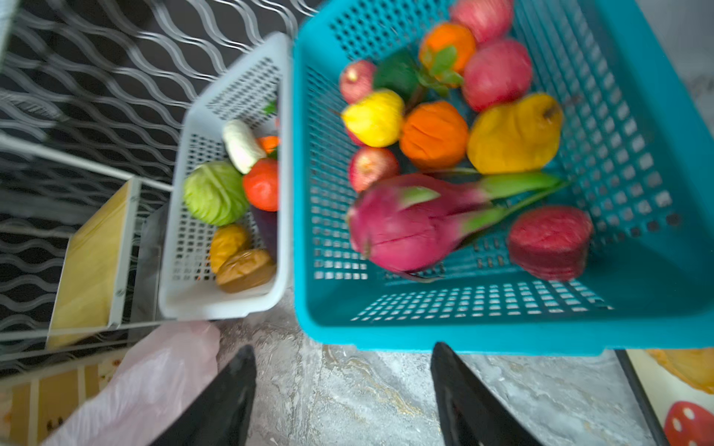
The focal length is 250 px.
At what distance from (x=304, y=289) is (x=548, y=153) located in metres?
0.23

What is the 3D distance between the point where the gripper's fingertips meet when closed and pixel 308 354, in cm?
27.3

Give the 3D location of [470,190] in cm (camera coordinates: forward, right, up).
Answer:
(21.9, 11.1, 2.2)

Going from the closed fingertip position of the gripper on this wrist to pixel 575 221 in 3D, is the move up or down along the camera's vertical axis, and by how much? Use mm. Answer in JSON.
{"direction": "up", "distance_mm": 47}

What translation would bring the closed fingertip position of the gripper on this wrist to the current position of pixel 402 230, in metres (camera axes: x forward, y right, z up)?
(0.118, 0.050, 0.039)

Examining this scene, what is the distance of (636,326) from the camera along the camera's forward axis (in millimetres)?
116

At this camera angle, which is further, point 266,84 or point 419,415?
point 266,84

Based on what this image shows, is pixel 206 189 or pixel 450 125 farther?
pixel 206 189

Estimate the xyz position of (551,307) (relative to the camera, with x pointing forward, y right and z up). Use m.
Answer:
(0.152, 0.127, -0.052)

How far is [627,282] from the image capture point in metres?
0.15

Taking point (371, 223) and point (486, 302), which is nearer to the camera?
point (486, 302)

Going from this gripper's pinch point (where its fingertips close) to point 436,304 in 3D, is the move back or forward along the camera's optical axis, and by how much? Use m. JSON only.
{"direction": "forward", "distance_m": 0.109}

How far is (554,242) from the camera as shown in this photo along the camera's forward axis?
18.0 centimetres

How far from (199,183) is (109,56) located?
0.731 feet

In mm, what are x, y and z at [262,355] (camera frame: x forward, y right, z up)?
(378, -124, -198)

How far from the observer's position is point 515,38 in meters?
0.27

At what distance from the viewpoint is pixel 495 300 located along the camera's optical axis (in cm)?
18.4

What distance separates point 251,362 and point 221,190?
0.34 m

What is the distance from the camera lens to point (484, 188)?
0.711ft

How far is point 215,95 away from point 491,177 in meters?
0.44

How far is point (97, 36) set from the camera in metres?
0.35

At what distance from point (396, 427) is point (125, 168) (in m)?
0.73

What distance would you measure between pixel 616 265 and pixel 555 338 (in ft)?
0.29

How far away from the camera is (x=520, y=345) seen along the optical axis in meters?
0.14

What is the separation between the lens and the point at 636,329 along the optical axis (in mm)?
116

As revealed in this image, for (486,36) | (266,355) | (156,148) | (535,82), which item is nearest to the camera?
(535,82)

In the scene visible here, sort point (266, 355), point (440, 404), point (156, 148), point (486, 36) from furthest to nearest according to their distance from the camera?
point (156, 148), point (266, 355), point (486, 36), point (440, 404)
